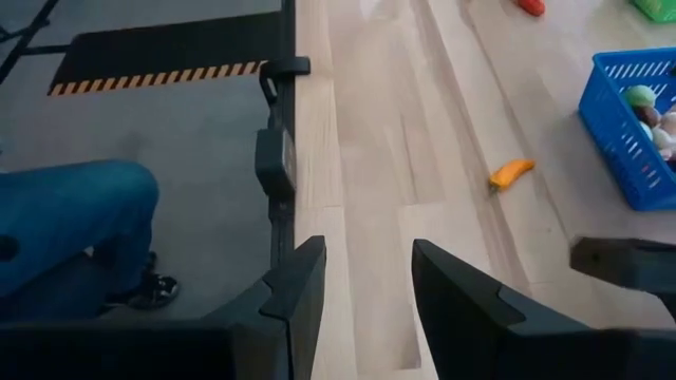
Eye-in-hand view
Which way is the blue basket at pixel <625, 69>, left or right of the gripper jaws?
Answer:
Right, that's it.
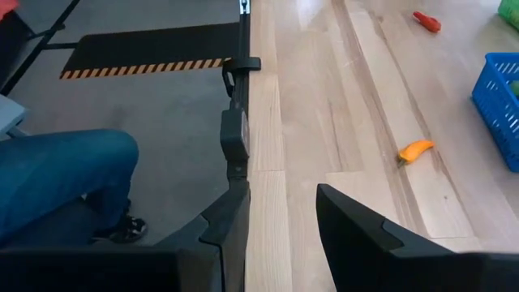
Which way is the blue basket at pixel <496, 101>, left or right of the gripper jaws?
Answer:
Right, that's it.
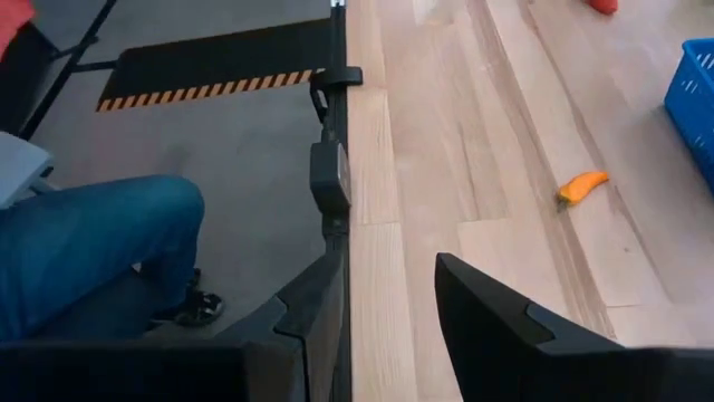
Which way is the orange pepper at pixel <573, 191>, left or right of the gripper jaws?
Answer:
Right, that's it.
